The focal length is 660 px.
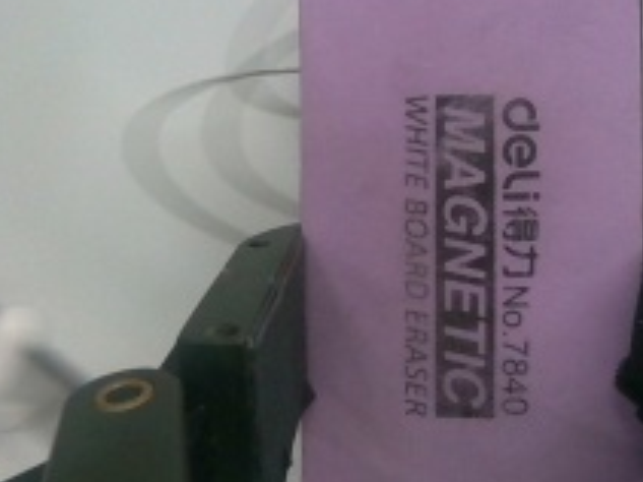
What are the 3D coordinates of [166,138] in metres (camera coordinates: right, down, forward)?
(-0.034, -0.023, 0.154)

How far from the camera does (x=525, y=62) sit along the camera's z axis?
0.263 feet

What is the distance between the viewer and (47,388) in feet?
0.57

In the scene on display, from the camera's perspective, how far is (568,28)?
0.08 metres

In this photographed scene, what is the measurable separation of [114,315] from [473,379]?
9.9cm

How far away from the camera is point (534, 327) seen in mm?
84

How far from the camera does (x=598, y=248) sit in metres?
0.08

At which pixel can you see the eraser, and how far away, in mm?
(467, 239), 84 mm

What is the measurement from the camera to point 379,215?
87mm

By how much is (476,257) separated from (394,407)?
23 millimetres

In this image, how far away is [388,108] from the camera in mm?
85

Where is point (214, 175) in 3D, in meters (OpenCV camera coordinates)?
(-0.023, -0.014, 0.149)

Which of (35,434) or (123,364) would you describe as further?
(35,434)

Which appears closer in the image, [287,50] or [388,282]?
[388,282]

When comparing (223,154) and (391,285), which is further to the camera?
(223,154)

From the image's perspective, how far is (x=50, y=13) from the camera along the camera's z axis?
17.0 cm
